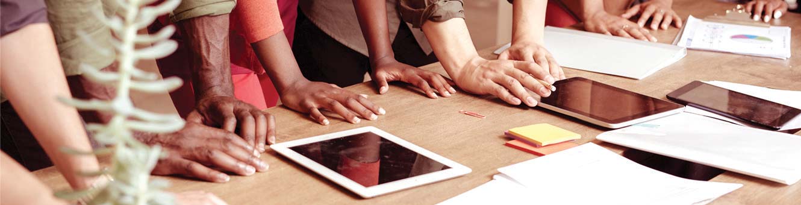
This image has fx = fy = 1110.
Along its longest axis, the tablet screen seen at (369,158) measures 0.7 ft.
